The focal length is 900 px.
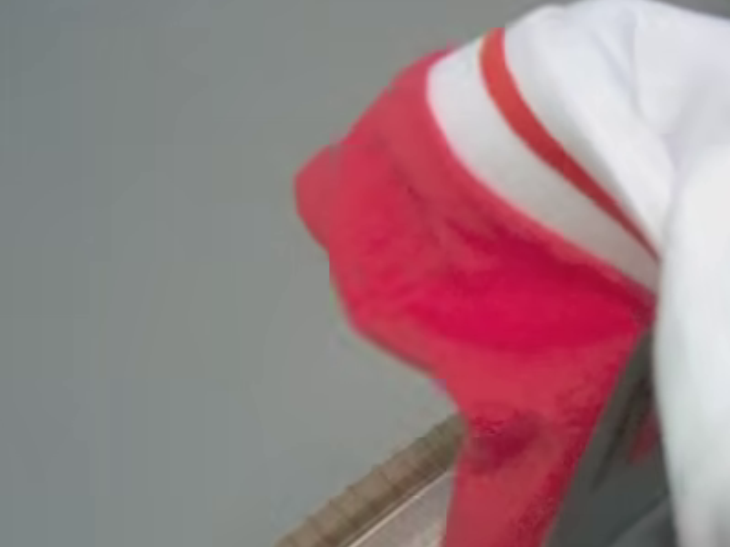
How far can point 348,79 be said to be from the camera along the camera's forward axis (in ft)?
1.622

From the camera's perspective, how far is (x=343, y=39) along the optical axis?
19.96 inches

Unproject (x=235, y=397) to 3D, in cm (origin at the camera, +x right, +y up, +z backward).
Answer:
(-5.3, -5.4, -42.7)

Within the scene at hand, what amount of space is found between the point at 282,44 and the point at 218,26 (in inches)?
1.40

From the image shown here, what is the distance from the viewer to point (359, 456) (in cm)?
40.4

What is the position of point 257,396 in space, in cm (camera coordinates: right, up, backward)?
(-4.4, -5.3, -42.5)

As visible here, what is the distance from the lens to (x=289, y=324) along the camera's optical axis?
438 millimetres

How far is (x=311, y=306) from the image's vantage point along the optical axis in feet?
1.443

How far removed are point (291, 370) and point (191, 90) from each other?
164 mm

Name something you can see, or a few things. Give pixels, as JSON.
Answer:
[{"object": "jersey", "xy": [478, 280]}]

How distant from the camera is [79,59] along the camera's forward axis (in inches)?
20.63

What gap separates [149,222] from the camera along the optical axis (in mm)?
474

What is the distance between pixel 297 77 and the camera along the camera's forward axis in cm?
49.9

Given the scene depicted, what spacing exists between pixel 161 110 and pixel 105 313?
0.111 meters
